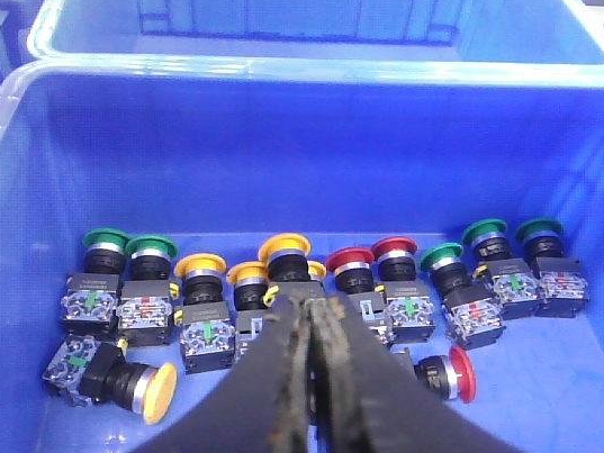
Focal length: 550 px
**Question:** How much more distant than the point at (334,392) is the point at (321,3)? (Unit: cm) No need to be exact. Answer in JSON.
**Answer:** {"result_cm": 57}

**Question:** Based on this photo, what's the distance between the point at (435,89) and the point at (6,188)? (Unit: cm) No need to be exact. Answer in JSON.
**Answer:** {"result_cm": 27}

**Question:** How much distance separates the camera from the point at (6,188)? (Unit: cm) No need to be exact. Answer in JSON.
**Answer:** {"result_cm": 31}

**Question:** Distance of the point at (155,195) from the lens? (Unit: cm) No need to be exact. Answer in JSON.
**Answer:** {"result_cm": 42}

**Question:** camera to the point at (435,89) distance pls
(Unit: cm) No need to be exact. Answer in JSON.
**Answer:** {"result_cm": 37}

**Question:** how far away is the point at (38,407) from the camera in this shot
(Unit: cm) No need to be exact. Answer in JSON.
**Answer:** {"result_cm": 35}

**Question:** Is the gap between the camera and the point at (180,241) smaller than 30 cm? Answer in JSON.
**Answer:** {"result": false}

